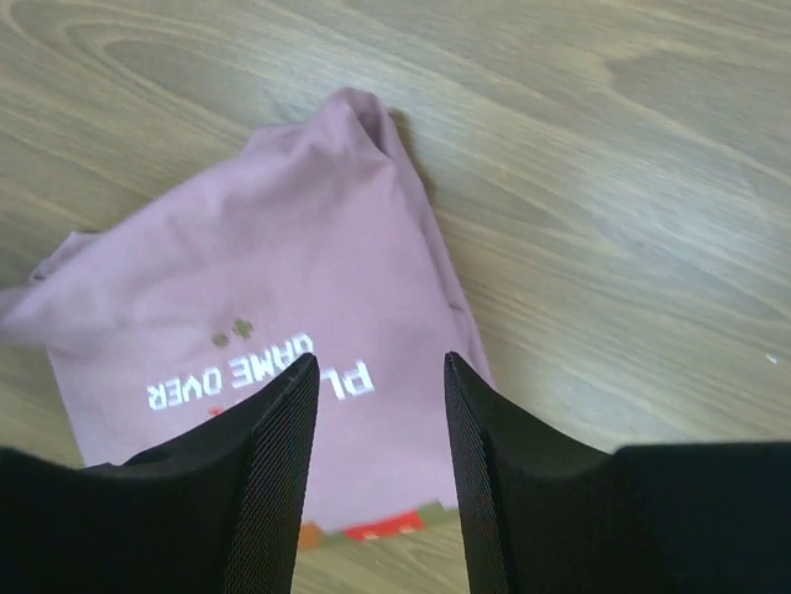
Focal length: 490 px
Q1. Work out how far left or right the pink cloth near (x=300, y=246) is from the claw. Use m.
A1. Left by 0.036 m

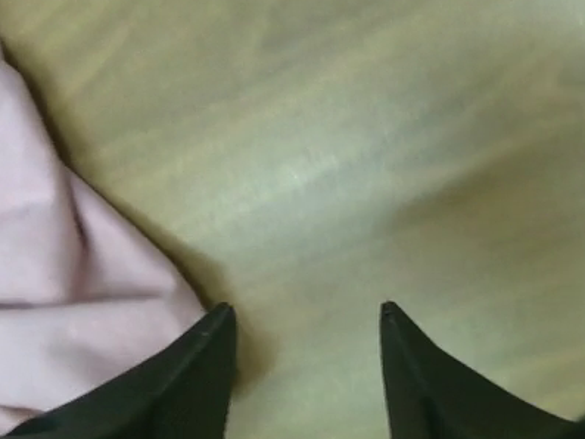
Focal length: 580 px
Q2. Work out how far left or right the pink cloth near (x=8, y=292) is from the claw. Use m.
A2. Left by 0.144 m

